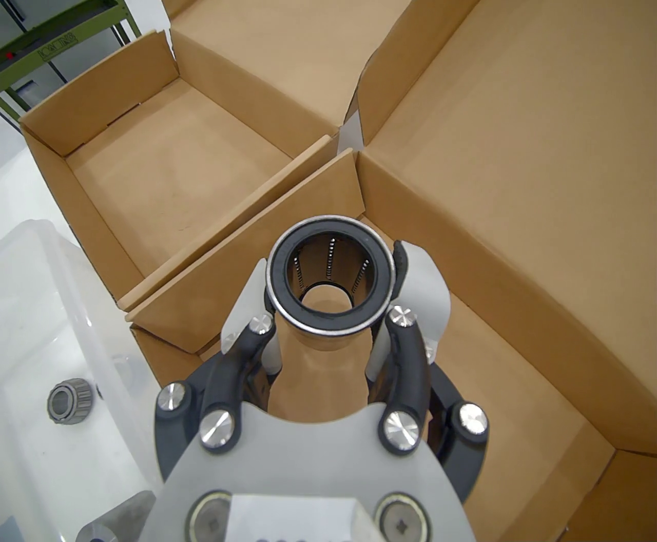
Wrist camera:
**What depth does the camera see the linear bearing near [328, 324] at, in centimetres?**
9.0 centimetres.

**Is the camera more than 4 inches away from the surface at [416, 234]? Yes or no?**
Yes.

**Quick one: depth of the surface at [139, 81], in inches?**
12.4 inches.

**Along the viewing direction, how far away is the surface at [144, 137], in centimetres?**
30.5 centimetres.

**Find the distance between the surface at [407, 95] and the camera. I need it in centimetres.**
16.8 centimetres.

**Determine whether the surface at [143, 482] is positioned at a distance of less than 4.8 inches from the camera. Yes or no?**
No.

